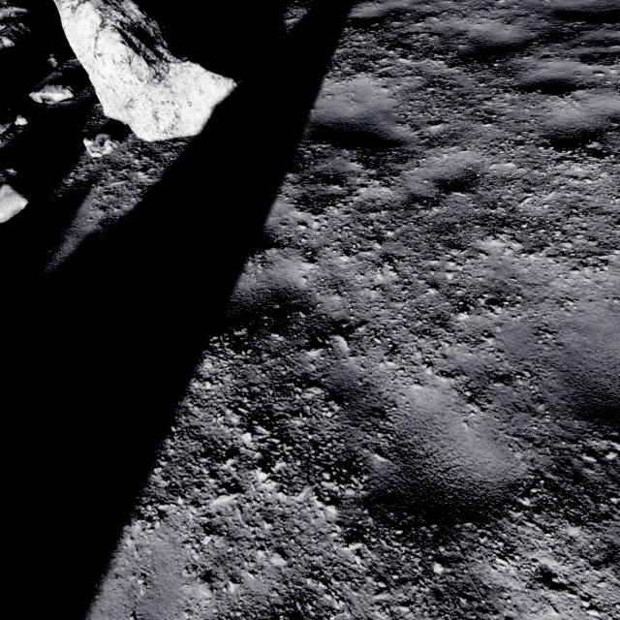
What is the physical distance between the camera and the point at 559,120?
3568mm

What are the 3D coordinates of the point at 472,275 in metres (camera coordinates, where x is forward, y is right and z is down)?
(2.88, 1.51, -0.32)

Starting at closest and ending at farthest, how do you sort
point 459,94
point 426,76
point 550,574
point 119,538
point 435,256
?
1. point 550,574
2. point 119,538
3. point 435,256
4. point 459,94
5. point 426,76

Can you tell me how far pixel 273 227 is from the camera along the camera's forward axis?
3.56 m

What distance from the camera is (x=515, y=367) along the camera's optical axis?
2.46m

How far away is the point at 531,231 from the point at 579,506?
7.49ft

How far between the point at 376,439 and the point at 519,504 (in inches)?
38.9

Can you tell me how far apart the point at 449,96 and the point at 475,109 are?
45cm

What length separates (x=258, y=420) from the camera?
2545 mm

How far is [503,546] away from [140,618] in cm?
243

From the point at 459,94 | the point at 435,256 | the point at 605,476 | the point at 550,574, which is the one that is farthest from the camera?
the point at 459,94

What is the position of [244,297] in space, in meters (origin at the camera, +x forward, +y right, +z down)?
(3.14, -0.66, -0.12)

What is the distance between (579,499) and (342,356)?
1.82m

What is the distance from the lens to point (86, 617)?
2.09 metres

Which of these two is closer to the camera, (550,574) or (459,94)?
(550,574)

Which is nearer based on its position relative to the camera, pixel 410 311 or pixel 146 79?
pixel 410 311

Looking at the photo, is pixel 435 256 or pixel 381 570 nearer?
pixel 381 570

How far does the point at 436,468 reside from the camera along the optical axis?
7.36ft

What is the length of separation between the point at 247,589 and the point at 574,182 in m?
4.55

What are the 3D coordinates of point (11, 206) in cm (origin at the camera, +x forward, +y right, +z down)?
(391, -377, -130)

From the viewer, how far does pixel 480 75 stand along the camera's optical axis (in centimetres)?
425

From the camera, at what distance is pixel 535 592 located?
188 centimetres

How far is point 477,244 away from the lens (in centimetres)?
301
